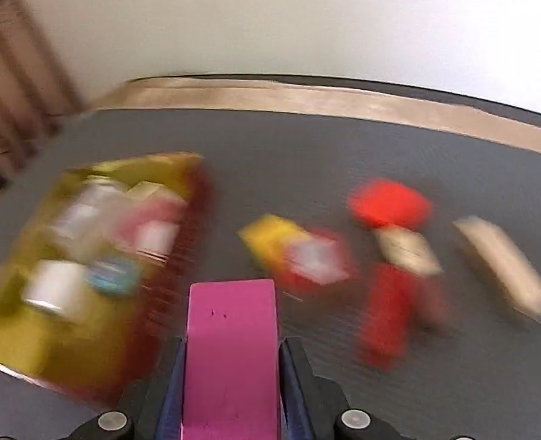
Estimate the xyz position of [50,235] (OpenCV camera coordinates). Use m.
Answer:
(-0.219, 0.012, 0.332)

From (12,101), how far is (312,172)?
767 mm

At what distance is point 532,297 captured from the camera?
217 mm

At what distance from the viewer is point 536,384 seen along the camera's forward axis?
7.29 inches

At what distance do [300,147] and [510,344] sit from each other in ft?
0.904

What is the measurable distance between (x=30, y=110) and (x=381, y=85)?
78.5 centimetres

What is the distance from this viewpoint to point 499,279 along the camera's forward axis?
0.773ft

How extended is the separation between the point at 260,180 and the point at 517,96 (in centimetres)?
36.7

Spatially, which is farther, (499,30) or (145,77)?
(145,77)

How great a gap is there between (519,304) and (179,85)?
1.827 ft

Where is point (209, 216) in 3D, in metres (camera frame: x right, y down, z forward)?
(-0.056, -0.003, 0.349)

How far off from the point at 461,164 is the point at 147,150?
0.366 metres

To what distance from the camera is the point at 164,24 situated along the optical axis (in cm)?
56.6

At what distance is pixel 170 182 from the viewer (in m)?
0.352

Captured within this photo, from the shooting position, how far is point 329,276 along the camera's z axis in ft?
0.771

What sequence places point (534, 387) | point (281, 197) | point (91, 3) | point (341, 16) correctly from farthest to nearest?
point (91, 3)
point (341, 16)
point (281, 197)
point (534, 387)

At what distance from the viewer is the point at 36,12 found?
0.642m

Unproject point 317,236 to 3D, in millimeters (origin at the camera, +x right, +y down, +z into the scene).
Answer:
(32, 11, 253)

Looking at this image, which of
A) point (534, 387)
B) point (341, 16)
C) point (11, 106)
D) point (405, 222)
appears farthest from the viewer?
point (11, 106)

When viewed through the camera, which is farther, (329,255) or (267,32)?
(267,32)

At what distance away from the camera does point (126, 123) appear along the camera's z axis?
0.533 m

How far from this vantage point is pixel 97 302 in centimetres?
28.8

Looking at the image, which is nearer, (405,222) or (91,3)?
(405,222)
